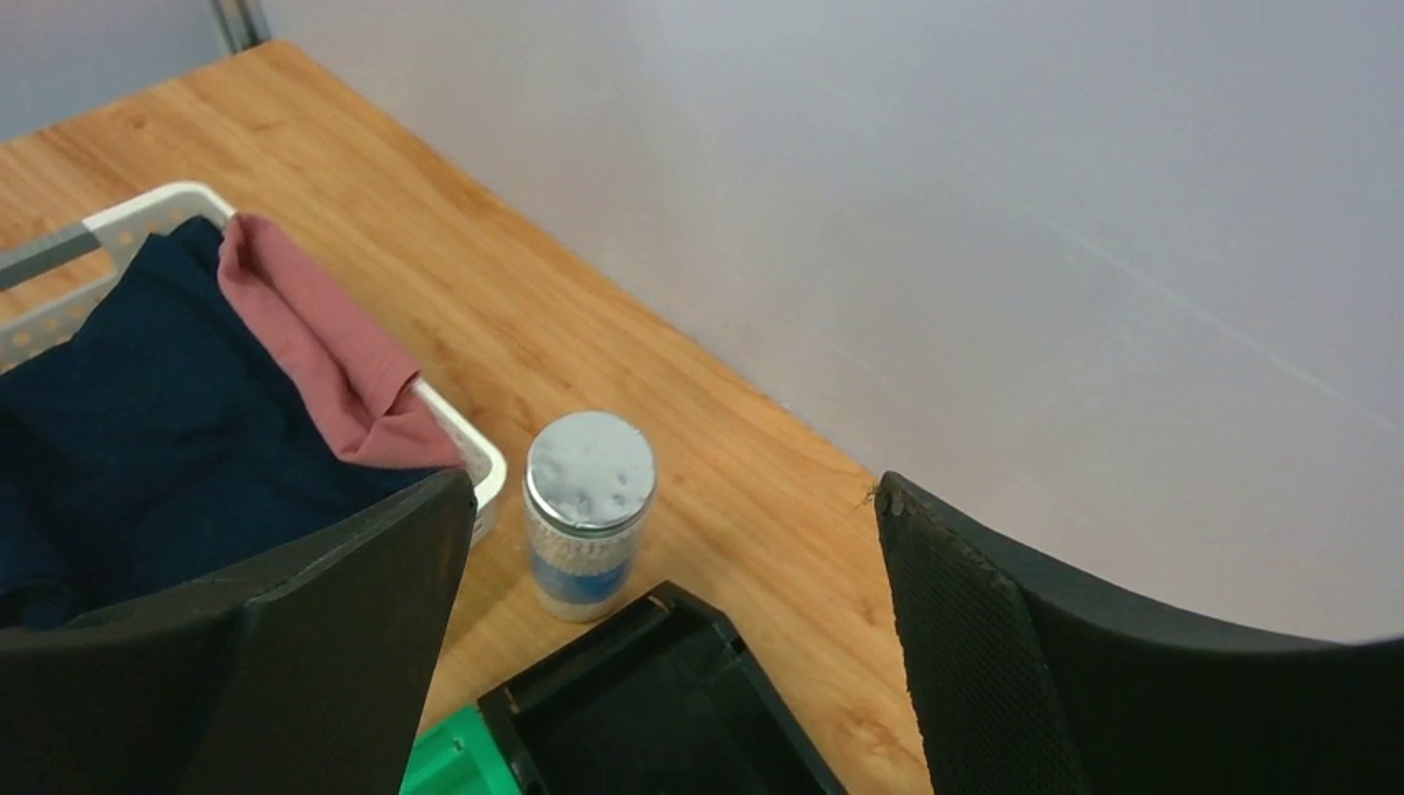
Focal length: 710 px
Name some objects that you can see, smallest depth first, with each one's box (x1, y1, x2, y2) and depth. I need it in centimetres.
- white lidded bottle: [523, 411, 657, 621], 30.7 cm
- dark blue cloth: [0, 219, 430, 618], 37.2 cm
- pink cloth: [217, 212, 464, 469], 39.6 cm
- black plastic tray: [478, 581, 844, 795], 40.4 cm
- white plastic basket: [0, 182, 507, 543], 42.0 cm

